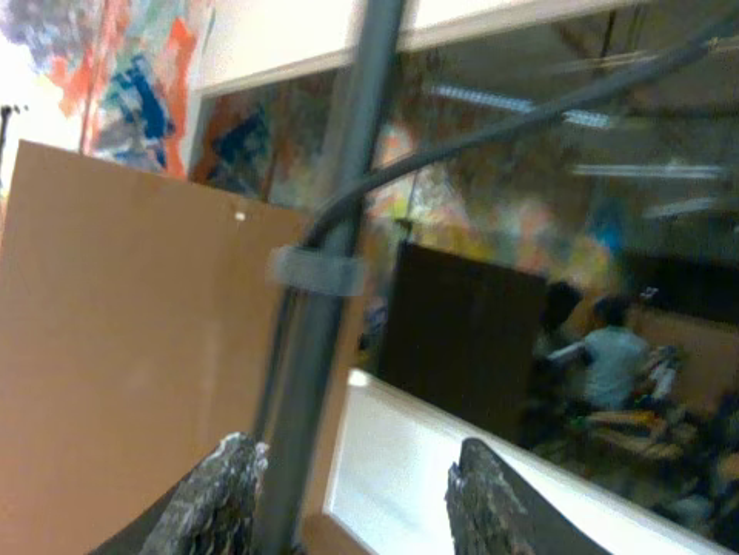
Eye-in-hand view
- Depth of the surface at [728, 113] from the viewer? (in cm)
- 276.7cm
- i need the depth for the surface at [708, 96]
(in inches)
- 105.4in
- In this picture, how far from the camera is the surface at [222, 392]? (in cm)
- 109.7cm
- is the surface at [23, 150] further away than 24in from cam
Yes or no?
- yes
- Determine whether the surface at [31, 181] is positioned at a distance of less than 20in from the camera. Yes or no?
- no
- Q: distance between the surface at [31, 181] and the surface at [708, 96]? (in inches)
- 123.0in
